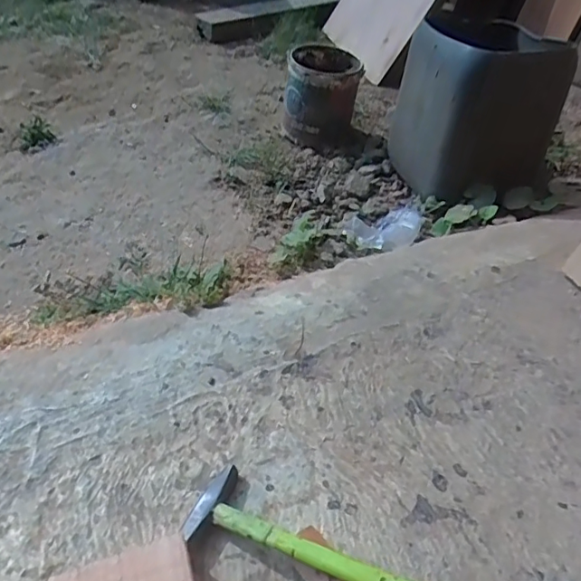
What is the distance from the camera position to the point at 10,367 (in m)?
0.765

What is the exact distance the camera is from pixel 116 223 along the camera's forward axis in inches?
42.68

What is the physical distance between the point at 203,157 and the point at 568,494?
97.6 cm

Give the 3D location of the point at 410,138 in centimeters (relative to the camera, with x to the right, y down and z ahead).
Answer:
(24.4, -30.8, 111.3)

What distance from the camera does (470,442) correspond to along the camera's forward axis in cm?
64.3

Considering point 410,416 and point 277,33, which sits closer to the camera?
point 410,416

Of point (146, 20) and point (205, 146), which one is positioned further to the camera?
point (146, 20)

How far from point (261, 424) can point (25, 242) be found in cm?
64.9

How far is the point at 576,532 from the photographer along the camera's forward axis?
0.568m

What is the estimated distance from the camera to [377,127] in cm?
146.9

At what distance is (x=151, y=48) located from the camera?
175.3 centimetres

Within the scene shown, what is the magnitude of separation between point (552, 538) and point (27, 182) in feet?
3.751

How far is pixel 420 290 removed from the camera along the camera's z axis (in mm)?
810

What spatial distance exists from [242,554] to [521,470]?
0.323 metres

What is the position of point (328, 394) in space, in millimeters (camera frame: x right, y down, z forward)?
(46, 128, 676)

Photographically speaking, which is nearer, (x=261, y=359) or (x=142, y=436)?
(x=142, y=436)

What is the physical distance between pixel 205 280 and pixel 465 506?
0.527 metres

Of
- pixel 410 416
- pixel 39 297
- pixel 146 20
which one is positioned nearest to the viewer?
pixel 410 416

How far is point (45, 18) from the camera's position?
196.6 centimetres

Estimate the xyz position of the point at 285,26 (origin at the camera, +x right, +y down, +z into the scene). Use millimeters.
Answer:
(-16, -844, 1749)

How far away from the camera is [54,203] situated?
3.689ft

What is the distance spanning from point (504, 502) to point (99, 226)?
0.853m

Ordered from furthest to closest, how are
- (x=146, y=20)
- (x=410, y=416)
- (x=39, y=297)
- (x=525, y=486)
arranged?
(x=146, y=20), (x=39, y=297), (x=410, y=416), (x=525, y=486)
